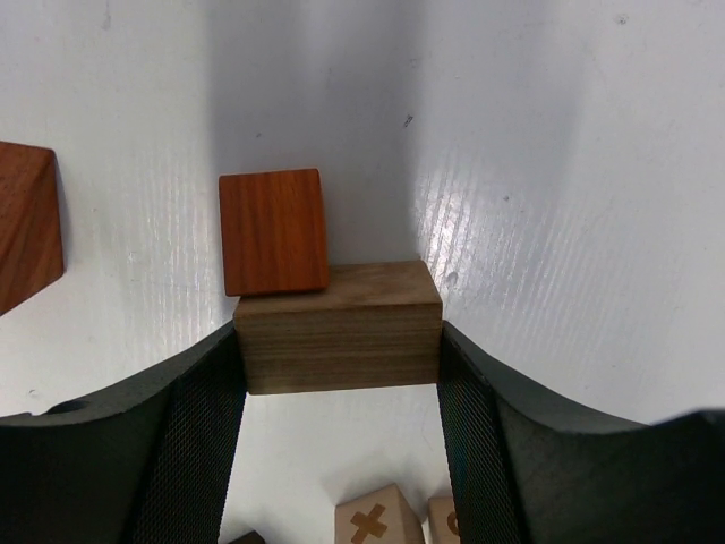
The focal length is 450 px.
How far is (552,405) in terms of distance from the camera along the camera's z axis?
80 mm

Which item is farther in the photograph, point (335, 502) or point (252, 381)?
point (335, 502)

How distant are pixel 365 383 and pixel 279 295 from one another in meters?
0.04

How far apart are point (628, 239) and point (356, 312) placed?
0.333ft

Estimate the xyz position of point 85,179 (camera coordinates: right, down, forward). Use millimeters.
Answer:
(-87, -30, 138)

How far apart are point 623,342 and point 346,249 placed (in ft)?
0.37

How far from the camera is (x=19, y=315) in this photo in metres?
0.15

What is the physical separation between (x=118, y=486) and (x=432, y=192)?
0.12m

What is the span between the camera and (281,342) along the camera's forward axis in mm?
131

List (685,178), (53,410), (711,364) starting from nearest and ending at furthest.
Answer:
(53,410)
(685,178)
(711,364)

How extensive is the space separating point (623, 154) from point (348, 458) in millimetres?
153

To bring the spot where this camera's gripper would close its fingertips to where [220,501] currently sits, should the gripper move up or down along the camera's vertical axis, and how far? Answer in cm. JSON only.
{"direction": "down", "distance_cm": 4.2}

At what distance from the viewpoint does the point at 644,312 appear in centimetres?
16.5

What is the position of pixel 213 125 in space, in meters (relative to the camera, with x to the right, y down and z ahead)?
(-0.045, -0.045, 0.134)

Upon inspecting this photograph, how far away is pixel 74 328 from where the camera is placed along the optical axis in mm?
156

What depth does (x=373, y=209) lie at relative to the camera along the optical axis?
146mm

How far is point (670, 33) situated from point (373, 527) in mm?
199

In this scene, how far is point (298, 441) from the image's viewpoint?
0.590 ft

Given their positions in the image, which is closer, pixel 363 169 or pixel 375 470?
pixel 363 169

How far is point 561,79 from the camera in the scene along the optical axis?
134mm

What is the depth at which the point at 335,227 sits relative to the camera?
14.8 cm

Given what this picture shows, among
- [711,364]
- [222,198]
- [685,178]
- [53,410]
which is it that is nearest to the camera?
[53,410]

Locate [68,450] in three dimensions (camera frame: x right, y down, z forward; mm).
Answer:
(-38, 23, 56)

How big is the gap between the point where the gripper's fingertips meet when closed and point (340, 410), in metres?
0.04

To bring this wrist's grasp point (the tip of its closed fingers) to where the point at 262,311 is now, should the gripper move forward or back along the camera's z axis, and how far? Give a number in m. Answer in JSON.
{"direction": "back", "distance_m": 0.021}

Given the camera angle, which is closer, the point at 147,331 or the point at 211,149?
the point at 211,149

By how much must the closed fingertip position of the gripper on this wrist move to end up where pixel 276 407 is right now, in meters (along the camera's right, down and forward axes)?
(-0.027, 0.034, 0.024)
